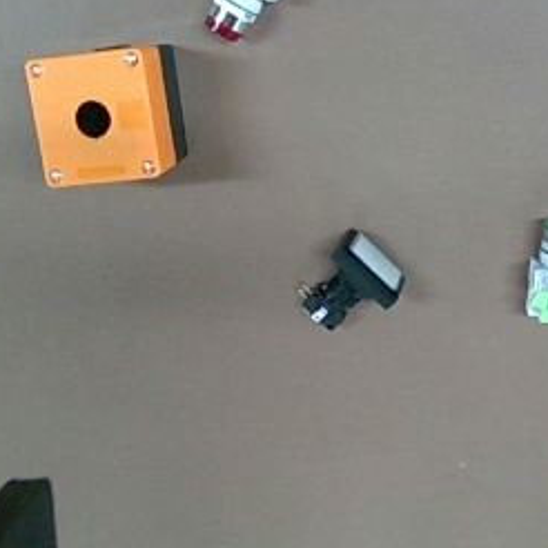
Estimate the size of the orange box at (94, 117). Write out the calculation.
Real span: about 8.3 cm
Edges: (37, 126), (178, 106)
Span in the image = sqrt((178 - 37)^2 + (126 - 106)^2) = 142 px
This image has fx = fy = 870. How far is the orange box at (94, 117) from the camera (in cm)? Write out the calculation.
Distance = focal length * real span / span in the image = 870 * 8.3 / 142 = 50.9 cm
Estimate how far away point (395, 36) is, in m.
0.548
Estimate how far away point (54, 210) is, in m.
0.584
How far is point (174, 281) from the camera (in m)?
0.589
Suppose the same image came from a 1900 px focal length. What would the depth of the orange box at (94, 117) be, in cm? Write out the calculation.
Distance = focal length * real span / span in the image = 1900 * 8.3 / 142 = 111.1 cm
